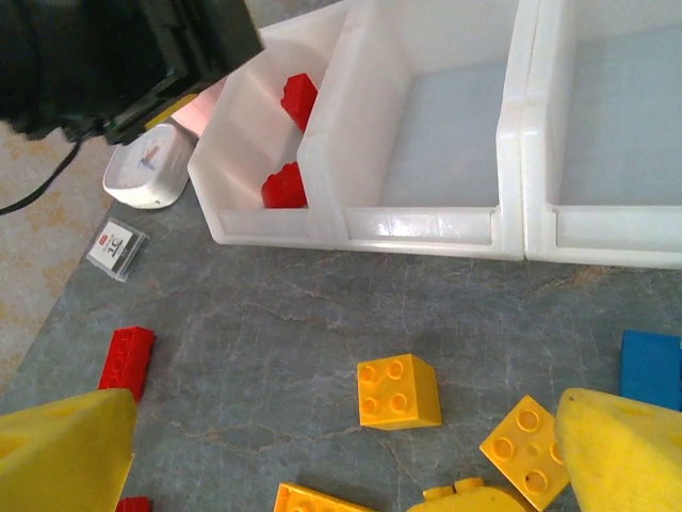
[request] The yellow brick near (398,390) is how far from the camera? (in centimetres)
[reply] 20.8 centimetres.
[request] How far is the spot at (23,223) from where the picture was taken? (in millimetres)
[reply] 523 millimetres.
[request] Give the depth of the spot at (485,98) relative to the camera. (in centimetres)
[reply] 30.2 centimetres.
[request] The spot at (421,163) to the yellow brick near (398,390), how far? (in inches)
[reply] 6.7 inches.
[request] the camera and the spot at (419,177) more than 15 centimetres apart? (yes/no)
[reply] Yes.
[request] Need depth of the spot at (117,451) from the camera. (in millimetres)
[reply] 86 millimetres.
